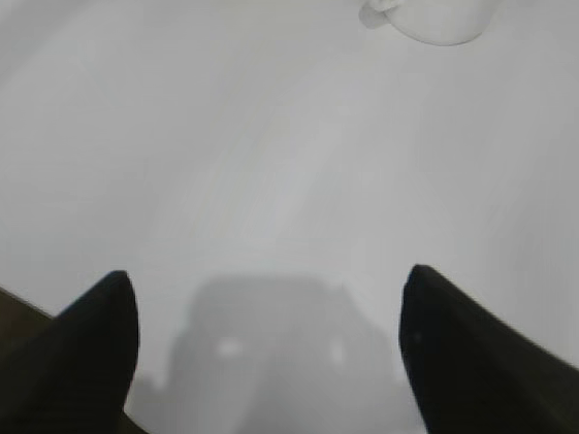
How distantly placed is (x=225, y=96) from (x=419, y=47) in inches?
4.33

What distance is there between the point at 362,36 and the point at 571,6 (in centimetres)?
13.0

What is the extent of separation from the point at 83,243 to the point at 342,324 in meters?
0.110

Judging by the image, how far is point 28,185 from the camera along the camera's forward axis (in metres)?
0.216

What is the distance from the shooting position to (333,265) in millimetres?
213

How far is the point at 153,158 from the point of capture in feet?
0.744

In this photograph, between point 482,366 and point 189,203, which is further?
point 189,203

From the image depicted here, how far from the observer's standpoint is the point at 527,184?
0.786 ft

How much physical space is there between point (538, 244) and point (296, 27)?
0.162 metres

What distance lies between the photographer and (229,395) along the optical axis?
0.187 metres

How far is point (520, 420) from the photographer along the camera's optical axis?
73 millimetres

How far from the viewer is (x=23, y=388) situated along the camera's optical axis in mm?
72

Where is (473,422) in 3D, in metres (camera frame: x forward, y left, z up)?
(0.086, -0.030, -0.034)

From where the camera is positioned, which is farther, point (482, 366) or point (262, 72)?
point (262, 72)

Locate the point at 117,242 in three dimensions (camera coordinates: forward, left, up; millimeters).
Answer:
(208, 71, -11)

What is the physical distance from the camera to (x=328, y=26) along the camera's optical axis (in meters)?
0.274

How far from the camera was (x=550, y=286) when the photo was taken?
218 mm

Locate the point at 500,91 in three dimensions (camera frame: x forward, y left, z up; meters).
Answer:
(0.264, -0.109, 0.065)

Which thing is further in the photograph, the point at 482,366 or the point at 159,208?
the point at 159,208

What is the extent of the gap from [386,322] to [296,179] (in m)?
0.073

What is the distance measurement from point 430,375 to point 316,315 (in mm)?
101
